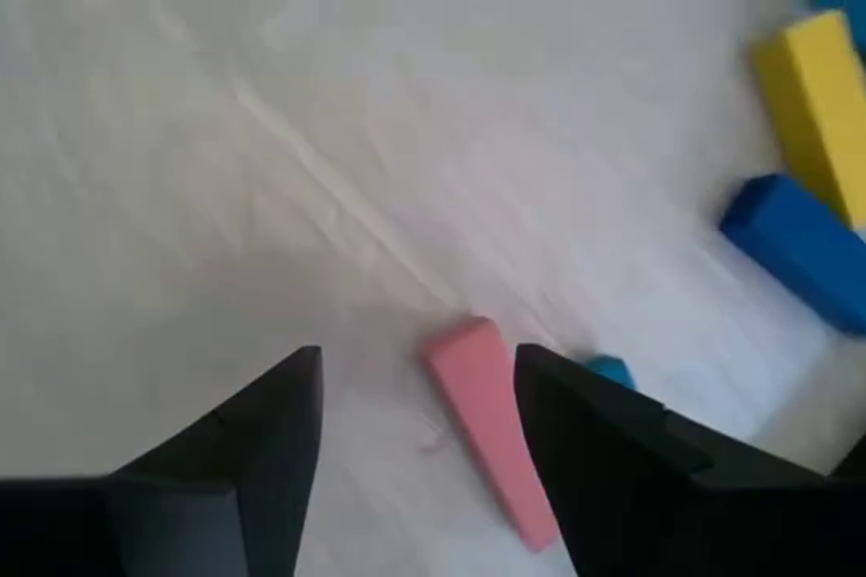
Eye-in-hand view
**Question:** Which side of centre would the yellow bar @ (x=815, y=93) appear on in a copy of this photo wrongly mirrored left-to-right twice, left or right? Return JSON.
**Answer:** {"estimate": "right"}

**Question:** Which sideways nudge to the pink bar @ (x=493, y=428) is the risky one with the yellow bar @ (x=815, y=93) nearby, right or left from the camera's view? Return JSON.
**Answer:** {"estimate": "right"}

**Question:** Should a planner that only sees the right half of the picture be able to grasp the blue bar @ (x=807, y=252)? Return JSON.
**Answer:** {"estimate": "yes"}

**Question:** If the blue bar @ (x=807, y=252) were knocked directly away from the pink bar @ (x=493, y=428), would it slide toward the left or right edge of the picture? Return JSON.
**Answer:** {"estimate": "right"}

